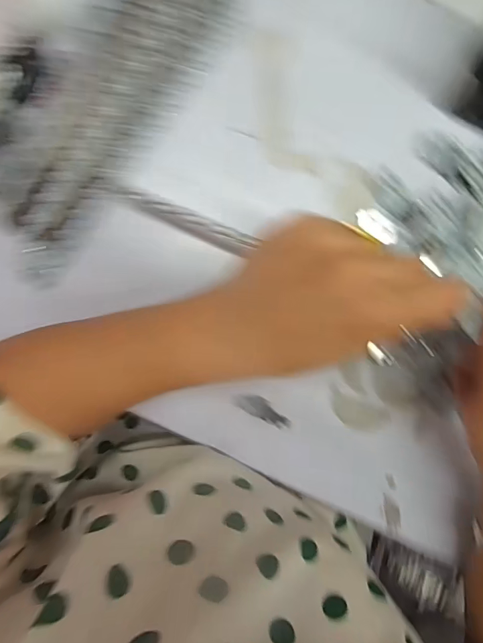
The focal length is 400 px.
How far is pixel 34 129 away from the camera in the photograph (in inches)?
11.67

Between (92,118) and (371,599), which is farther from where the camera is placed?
(92,118)

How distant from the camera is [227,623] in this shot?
19.1cm

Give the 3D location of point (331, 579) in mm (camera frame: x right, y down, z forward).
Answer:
(57, 161, 241)

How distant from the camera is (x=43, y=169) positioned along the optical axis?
298 mm

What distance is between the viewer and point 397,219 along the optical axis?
300mm

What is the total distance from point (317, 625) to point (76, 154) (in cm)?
34.0

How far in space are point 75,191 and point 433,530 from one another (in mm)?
384

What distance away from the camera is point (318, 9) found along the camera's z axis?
293 mm

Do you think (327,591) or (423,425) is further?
(423,425)

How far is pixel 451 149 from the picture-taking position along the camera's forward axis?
0.963 ft

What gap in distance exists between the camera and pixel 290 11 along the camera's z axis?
0.294 meters

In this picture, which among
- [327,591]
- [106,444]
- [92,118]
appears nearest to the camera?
[327,591]

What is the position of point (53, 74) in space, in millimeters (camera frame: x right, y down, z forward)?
(-131, -173, 296)

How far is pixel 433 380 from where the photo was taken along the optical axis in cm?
30.2

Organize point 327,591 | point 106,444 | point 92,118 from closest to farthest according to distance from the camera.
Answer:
point 327,591, point 92,118, point 106,444

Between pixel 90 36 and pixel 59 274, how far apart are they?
16.6 cm

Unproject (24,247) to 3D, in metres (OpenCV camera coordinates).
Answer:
(-0.161, -0.054, 0.309)

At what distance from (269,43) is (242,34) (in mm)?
20

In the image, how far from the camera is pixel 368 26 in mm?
291

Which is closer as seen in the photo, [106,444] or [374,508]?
[374,508]

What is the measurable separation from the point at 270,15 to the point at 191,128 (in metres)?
0.094

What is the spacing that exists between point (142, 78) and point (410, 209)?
215 millimetres
